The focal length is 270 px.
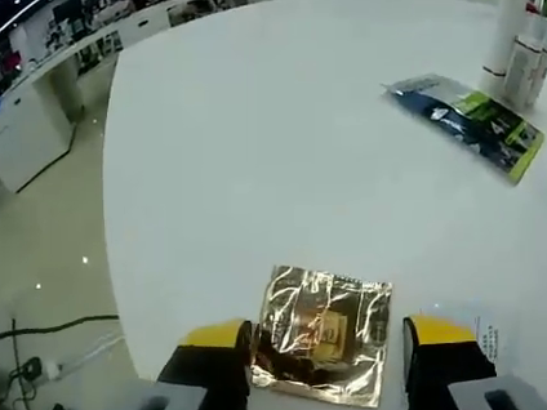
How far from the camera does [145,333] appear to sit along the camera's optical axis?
0.123 meters

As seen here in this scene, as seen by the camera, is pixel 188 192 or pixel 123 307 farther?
pixel 188 192

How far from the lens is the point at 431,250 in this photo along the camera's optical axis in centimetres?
12.2

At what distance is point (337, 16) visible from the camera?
464 millimetres

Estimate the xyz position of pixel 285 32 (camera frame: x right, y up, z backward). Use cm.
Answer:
(0.9, 29.3, -40.1)

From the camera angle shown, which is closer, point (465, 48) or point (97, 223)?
point (465, 48)

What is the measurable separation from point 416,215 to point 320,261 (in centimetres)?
6.0

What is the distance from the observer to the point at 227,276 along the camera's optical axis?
138mm

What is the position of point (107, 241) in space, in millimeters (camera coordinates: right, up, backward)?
(-119, -26, -167)

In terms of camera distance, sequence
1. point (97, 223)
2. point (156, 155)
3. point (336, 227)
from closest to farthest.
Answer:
1. point (336, 227)
2. point (156, 155)
3. point (97, 223)

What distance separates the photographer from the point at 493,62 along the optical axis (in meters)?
0.187

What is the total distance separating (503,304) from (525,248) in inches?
1.74

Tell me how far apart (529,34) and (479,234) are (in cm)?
22.4

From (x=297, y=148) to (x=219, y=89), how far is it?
14.5 centimetres

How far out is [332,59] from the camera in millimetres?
296

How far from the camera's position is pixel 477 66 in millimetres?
270

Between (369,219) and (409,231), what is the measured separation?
0.075 ft

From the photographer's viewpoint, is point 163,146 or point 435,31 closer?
point 163,146

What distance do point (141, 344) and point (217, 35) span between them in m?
0.525

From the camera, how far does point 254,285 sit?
0.432ft

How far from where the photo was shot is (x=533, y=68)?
0.503ft

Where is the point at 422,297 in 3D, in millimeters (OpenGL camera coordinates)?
(67, -44, -108)

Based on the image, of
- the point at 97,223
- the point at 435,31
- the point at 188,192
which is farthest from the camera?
the point at 97,223
